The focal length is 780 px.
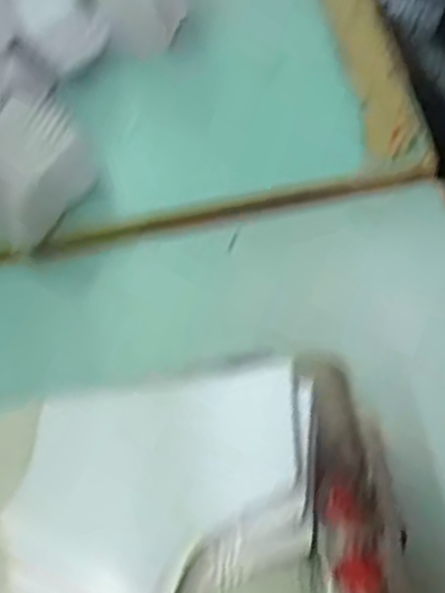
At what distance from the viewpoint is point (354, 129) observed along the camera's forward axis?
30.54 inches

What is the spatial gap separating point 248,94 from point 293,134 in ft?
0.206

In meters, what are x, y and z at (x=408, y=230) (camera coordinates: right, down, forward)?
(0.155, -0.056, 0.632)

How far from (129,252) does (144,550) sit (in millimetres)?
341

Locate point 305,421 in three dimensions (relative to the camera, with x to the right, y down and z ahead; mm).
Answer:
(44, 64, 400)

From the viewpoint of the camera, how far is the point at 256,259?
0.652 m

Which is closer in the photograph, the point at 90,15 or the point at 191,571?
the point at 191,571

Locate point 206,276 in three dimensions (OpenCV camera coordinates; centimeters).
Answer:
(-1.2, -1.7, 66.3)

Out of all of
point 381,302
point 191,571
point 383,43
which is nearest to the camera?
point 191,571

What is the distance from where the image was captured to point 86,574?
0.382 metres

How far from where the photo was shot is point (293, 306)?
2.123 feet

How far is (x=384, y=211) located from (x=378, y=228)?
0.054 ft

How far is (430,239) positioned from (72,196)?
32.4 centimetres

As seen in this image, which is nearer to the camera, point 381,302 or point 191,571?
point 191,571

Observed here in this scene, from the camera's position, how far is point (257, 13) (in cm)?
75.7

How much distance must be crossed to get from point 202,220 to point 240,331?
101 mm

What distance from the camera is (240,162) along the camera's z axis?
0.864m

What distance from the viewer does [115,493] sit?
390 mm

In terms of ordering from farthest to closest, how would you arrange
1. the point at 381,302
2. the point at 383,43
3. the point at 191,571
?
the point at 383,43, the point at 381,302, the point at 191,571

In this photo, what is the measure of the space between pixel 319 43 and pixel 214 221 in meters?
0.216

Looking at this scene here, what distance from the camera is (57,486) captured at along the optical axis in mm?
396

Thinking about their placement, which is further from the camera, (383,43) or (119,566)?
(383,43)

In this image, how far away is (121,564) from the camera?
38.2 cm
